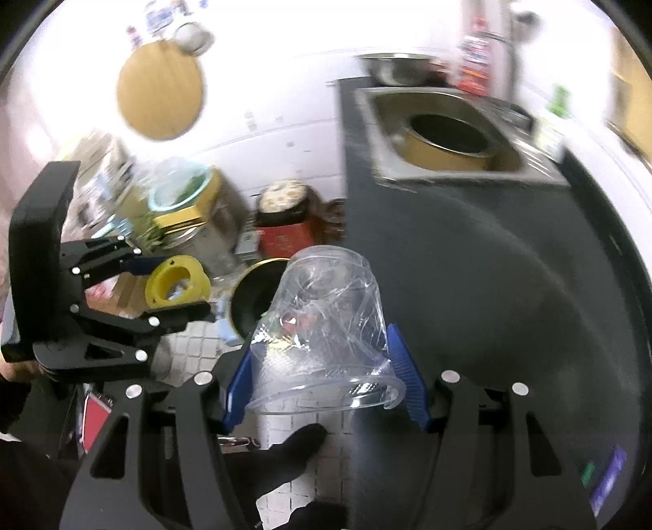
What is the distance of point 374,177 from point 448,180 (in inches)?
4.63

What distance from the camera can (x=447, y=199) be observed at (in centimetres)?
32.4

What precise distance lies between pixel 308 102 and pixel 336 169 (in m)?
0.362

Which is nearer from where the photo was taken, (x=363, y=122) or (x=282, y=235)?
(x=363, y=122)

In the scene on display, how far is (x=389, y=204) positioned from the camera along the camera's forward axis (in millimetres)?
335

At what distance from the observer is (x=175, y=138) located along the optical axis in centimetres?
90.4

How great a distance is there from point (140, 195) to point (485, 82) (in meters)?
1.541

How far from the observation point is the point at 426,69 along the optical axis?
0.535 metres

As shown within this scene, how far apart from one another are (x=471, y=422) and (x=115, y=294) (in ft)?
5.150

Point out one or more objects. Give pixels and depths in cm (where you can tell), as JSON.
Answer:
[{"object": "steel sink", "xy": [448, 135], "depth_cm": 53.7}, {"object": "crumpled clear plastic cup", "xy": [326, 322]}, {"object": "round wooden board", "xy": [161, 96], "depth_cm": 69.7}, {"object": "yellow spool", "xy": [177, 285]}]

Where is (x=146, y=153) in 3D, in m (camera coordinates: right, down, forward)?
(-0.941, -0.592, 0.946)

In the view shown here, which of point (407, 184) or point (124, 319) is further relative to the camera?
point (407, 184)

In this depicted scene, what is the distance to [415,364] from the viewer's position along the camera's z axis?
0.083 metres

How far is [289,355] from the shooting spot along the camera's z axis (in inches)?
3.50

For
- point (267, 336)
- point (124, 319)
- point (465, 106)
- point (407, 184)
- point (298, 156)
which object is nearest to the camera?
point (267, 336)

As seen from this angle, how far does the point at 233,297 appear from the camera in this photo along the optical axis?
0.630m

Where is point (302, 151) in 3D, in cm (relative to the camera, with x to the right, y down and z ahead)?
(-11.1, -52.0, 103.2)

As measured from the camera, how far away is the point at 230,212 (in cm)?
118.6
